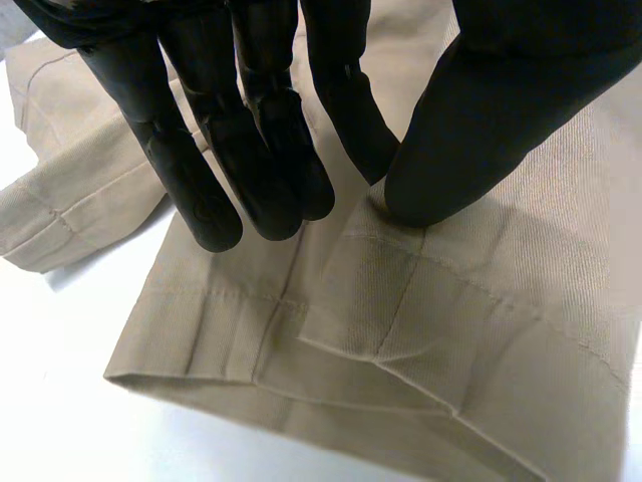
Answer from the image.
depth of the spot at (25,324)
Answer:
Roughly 8.6 inches
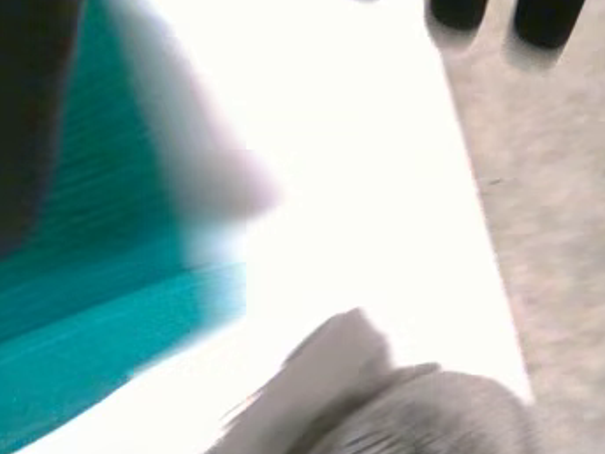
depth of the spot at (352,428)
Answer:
Roughly 6.7 inches
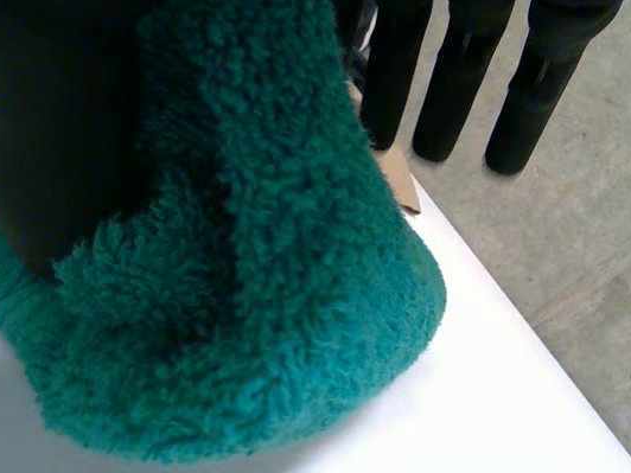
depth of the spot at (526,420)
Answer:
Roughly 12.3 inches
